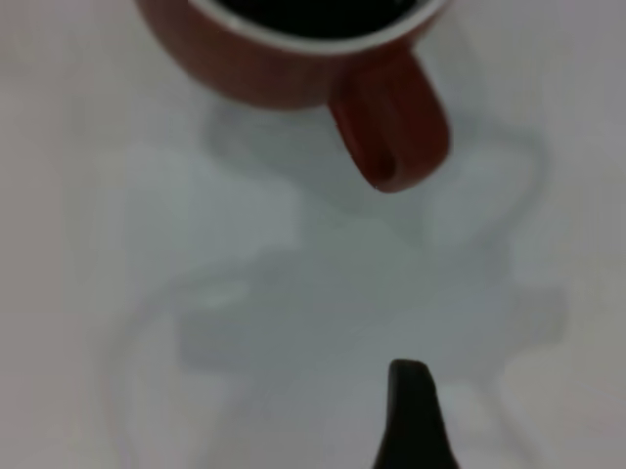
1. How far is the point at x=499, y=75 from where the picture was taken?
It's roughly 20.1 cm from the lens.
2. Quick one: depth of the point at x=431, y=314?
Approximately 20.6 cm.
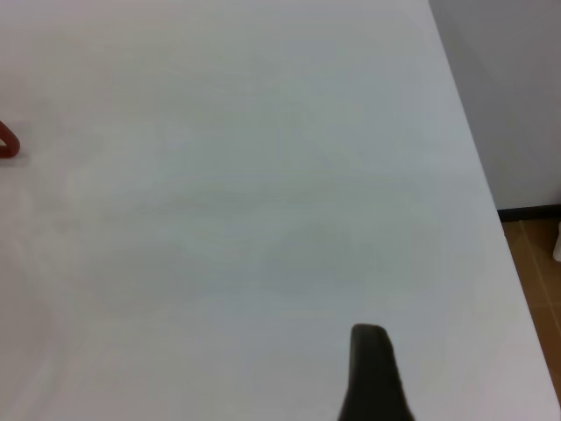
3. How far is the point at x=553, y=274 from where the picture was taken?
It's roughly 161.2 cm from the lens.
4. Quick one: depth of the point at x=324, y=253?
Approximately 47.5 cm.
